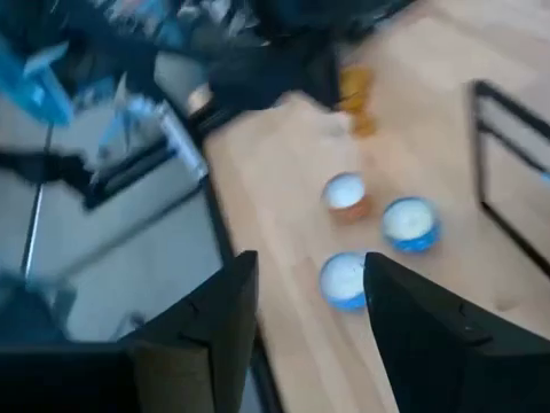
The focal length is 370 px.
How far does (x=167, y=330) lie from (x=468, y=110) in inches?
21.24

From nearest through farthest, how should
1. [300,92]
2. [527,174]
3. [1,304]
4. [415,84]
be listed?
[300,92]
[527,174]
[415,84]
[1,304]

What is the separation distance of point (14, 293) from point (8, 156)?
0.78 m

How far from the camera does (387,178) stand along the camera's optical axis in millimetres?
496

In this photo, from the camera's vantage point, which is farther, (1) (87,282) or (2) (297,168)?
(1) (87,282)

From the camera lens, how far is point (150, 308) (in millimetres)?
1706

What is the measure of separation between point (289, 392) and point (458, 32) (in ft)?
1.92

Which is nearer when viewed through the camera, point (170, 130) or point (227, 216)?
point (227, 216)

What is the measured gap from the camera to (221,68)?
0.862 feet

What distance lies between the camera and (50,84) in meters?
2.04

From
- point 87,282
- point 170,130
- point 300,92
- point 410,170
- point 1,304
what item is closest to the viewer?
point 300,92

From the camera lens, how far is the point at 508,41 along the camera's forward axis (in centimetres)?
53.0

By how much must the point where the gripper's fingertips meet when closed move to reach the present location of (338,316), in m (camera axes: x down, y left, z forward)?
(0.107, -0.061, 0.315)

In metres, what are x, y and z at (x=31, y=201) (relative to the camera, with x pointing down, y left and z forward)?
(-0.040, 1.897, 2.908)

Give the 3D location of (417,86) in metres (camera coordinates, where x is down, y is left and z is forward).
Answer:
(-0.183, -0.218, 0.563)

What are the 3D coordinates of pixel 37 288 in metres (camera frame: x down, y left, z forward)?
(0.265, 0.769, 1.208)

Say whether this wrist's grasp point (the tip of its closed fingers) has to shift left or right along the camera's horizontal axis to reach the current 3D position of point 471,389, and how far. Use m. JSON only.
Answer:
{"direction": "right", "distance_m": 0.019}

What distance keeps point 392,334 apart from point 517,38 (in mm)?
609

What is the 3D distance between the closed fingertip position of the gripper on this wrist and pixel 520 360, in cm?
6.5

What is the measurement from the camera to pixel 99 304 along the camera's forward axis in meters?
1.89

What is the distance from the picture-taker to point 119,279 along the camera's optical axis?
6.295 feet

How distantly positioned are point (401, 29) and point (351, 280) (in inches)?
19.23

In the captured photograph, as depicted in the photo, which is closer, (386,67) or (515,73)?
(515,73)

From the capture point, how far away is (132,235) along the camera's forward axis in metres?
2.07

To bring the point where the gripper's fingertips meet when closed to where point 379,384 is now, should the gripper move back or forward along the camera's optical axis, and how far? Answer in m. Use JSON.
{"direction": "forward", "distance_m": 0.258}

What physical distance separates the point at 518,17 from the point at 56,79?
224.3 cm

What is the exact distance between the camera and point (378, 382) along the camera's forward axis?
36.9 cm
